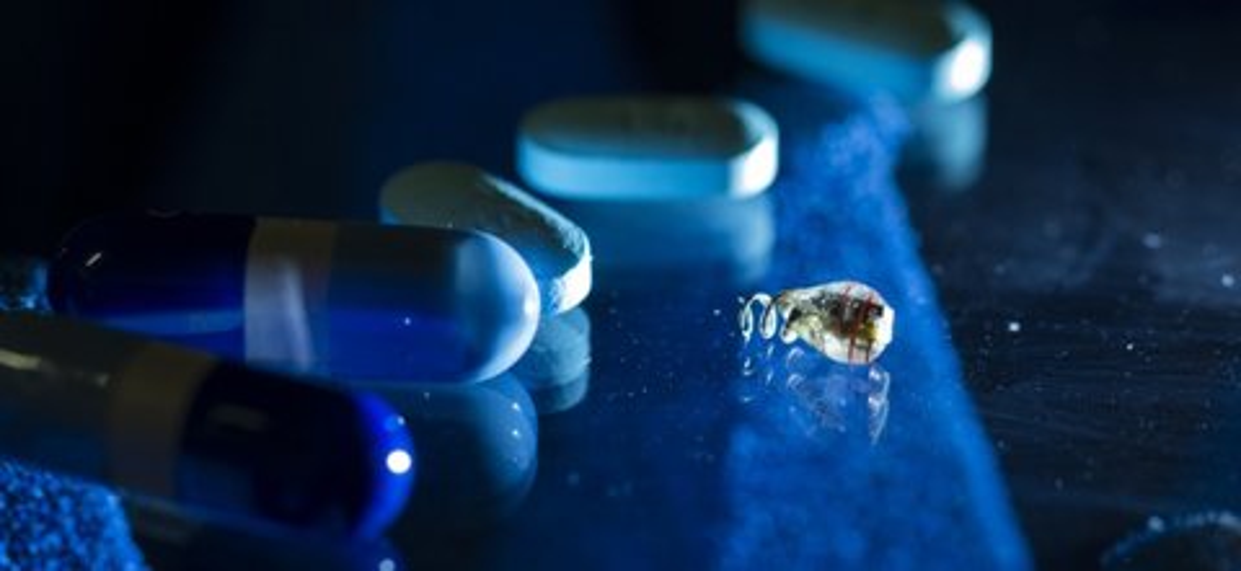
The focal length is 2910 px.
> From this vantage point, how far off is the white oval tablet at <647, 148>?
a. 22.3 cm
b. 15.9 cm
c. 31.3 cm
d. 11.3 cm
b. 15.9 cm
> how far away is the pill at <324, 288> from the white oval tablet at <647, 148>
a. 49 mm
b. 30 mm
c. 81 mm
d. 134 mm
b. 30 mm
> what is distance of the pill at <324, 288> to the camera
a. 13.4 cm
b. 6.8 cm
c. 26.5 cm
a. 13.4 cm
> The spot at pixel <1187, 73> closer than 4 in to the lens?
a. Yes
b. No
b. No
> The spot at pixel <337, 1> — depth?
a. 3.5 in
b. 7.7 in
b. 7.7 in
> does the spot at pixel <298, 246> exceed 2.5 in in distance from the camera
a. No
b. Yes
b. Yes
